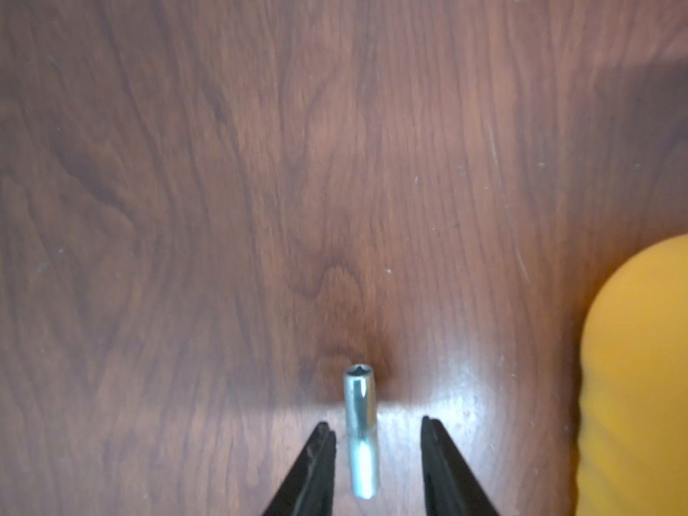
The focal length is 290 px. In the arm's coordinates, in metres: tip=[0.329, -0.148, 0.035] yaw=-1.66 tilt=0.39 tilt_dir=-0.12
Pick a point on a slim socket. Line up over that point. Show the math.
Slim socket: pixel (359, 402)
Spot straight below the gripper: (382, 389)
Error right in the image ≈ -0.009 m
Error up in the image ≈ -0.001 m
Image right, in the arm's axes = (cos(yaw), sin(yaw)) = (cos(-1.66), sin(-1.66)) = (-0.089, -0.996)
Image up, in the arm's axes = (-sin(yaw), cos(yaw)) = (0.996, -0.089)
Move = error right · image right + error up · image up = -0.009 · (-0.089, -0.996) + (-0.001) · (0.996, -0.089) = (0.000, 0.009) m
Target = tip + move = (0.329, -0.148) + (0.000, 0.009) = (0.329, -0.139) m
Distance to move = √(0.000² + 0.009²) = 0.009 m
Lined up to begin with (within 0.02 m)? 0.009 < 0.02, so yes
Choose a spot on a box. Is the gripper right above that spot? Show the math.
Box: pixel (667, 357)
Spot straight below the gripper: (382, 389)
Error right in the image ≈ 0.073 m
Error up in the image ≈ 0.029 m
Image right, in the arm's axes = (cos(yaw), sin(yaw)) = (cos(-1.66), sin(-1.66)) = (-0.089, -0.996)
Image up, in the arm's axes = (-sin(yaw), cos(yaw)) = (0.996, -0.089)
Move = error right · image right + error up · image up = 0.073 · (-0.089, -0.996) + 0.029 · (0.996, -0.089) = (0.022, -0.075) m
Target = tip + move = (0.329, -0.148) + (0.022, -0.075) = (0.351, -0.223) m
Distance to move = √(0.022² + (-0.075)²) = 0.078 m
Lined up (within 0.02 m)? 0.078 ≥ 0.02, so no
